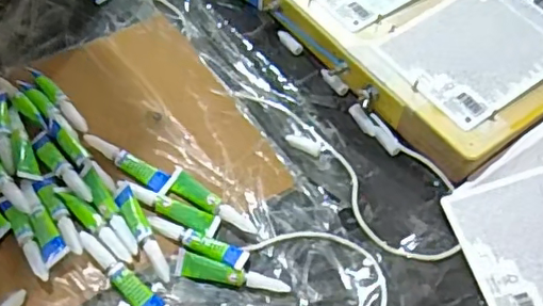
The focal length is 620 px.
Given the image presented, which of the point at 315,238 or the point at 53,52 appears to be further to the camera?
the point at 53,52

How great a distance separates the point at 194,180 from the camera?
0.490 metres

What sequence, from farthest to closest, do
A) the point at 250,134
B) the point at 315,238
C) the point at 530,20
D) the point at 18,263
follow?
1. the point at 530,20
2. the point at 250,134
3. the point at 315,238
4. the point at 18,263

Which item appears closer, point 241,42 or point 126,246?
point 126,246

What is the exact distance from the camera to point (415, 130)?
1.727 feet

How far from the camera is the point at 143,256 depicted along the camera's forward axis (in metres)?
0.447

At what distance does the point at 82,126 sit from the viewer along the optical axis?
1.645 ft

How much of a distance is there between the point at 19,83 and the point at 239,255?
0.244 meters

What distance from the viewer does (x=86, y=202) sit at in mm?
459

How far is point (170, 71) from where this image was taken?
21.97 inches

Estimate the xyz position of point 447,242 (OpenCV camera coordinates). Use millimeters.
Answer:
(134, 68, 486)

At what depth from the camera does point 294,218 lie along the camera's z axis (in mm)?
490

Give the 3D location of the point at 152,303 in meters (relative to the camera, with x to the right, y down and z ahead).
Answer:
(-0.083, 0.105, 0.435)

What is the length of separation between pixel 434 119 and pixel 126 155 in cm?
25.3

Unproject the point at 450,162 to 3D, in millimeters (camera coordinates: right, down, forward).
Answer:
(145, 8, 513)

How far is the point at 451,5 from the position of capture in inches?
23.31

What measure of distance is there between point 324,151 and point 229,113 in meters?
0.089

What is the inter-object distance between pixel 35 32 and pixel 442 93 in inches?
14.75

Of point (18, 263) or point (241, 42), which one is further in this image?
point (241, 42)

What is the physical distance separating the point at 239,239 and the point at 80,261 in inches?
4.62

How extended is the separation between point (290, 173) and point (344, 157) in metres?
0.050

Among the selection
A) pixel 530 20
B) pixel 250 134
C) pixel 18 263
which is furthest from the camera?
pixel 530 20

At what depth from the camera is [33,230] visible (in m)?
0.439
